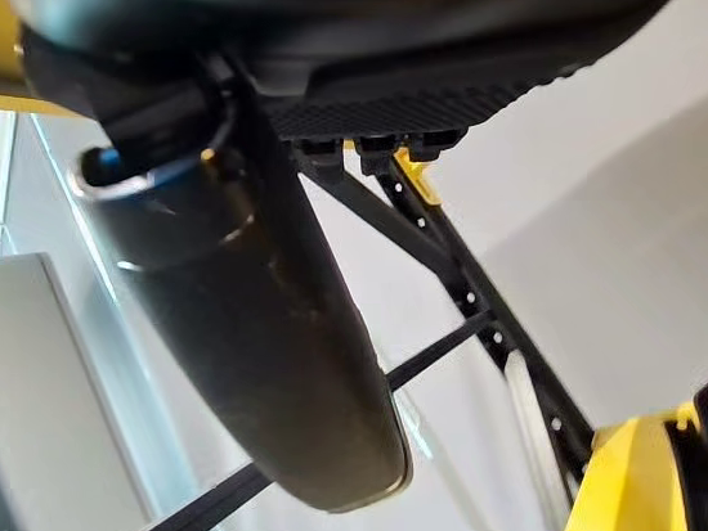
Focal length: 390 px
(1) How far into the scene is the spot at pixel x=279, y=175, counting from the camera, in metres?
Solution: The camera is 0.057 meters from the spot at pixel x=279, y=175.
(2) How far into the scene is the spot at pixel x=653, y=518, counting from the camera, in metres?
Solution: The camera is 0.129 meters from the spot at pixel x=653, y=518.
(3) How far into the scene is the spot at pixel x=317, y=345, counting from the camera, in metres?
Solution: The camera is 0.066 meters from the spot at pixel x=317, y=345.
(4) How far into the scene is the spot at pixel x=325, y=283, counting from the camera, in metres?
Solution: The camera is 0.066 meters from the spot at pixel x=325, y=283.
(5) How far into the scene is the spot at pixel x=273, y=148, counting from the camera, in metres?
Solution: The camera is 0.056 meters from the spot at pixel x=273, y=148.
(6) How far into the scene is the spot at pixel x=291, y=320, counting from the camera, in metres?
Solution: The camera is 0.062 meters from the spot at pixel x=291, y=320.
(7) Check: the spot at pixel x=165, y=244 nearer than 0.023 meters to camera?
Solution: No
